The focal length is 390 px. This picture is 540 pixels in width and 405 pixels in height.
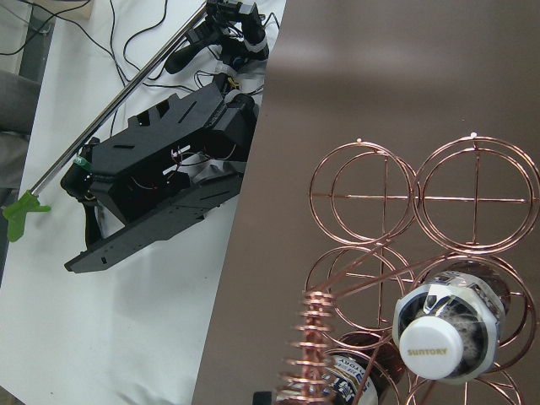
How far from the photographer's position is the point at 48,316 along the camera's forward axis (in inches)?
36.51

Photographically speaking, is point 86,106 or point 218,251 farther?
point 86,106

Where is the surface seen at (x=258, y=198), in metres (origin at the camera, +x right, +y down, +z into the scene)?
(-0.018, -0.009, 0.600)

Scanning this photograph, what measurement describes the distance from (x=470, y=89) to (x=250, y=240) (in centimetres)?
36.0

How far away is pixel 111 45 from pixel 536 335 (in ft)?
3.170

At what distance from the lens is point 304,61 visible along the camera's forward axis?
584 millimetres

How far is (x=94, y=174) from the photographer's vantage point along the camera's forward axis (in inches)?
24.87

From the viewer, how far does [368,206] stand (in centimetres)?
53.0

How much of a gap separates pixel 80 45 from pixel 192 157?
0.474 meters

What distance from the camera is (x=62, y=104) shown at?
0.964 metres

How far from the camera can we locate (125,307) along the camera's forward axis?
2.724ft

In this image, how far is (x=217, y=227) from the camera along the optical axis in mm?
746

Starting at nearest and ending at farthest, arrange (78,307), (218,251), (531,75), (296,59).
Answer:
(531,75) < (296,59) < (218,251) < (78,307)

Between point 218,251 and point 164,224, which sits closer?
point 164,224

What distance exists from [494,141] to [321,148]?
0.215 metres

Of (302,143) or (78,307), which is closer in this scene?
(302,143)

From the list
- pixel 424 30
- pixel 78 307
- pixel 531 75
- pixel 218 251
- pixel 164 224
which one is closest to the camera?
pixel 531 75

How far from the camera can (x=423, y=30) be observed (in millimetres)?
515

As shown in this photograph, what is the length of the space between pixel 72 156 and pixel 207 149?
340 millimetres

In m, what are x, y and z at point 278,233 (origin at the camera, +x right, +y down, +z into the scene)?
(0.013, 0.042, 0.582)

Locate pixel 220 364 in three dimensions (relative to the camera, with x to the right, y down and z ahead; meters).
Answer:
(-0.077, 0.247, 0.607)

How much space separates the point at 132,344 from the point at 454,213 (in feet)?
2.205

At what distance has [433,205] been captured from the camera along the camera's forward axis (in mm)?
495
